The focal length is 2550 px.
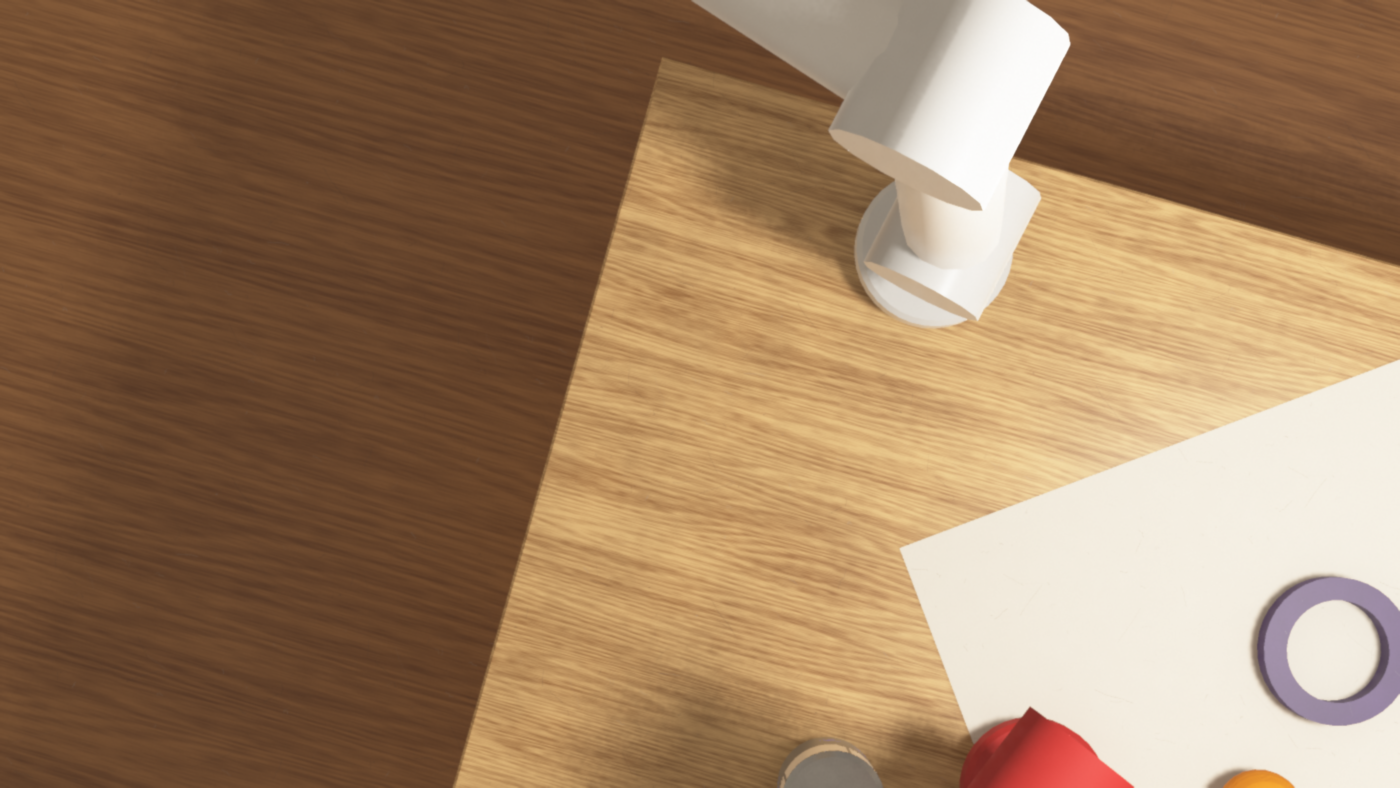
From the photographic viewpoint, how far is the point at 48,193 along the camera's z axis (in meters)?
2.61

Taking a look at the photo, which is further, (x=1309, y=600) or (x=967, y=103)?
(x=1309, y=600)

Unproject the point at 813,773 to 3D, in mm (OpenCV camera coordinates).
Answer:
(80, 268, 1807)

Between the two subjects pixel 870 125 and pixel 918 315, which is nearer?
pixel 870 125

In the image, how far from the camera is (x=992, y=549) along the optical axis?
6.305ft

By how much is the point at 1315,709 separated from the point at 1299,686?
0.068 feet

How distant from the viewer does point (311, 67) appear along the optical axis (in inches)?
102.84

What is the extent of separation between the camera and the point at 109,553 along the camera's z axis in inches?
102.09

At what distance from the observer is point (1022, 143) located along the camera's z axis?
2609 millimetres

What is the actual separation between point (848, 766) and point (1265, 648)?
0.34m

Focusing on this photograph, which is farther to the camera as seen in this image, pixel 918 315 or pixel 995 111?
pixel 918 315

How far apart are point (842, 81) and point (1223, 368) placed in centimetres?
71.9

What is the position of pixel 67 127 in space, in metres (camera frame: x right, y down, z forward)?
(-0.646, -0.272, 2.610)

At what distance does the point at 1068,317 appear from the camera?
75.95 inches

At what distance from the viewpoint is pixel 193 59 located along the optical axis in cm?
261.2

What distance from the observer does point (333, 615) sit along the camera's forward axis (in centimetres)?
259.1

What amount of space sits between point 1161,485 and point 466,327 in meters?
0.91

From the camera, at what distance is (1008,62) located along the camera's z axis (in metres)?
1.26

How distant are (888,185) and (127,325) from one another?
3.316 feet

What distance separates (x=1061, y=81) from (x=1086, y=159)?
3.30 inches

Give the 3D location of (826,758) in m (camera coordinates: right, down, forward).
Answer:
(0.089, 0.258, 1.807)
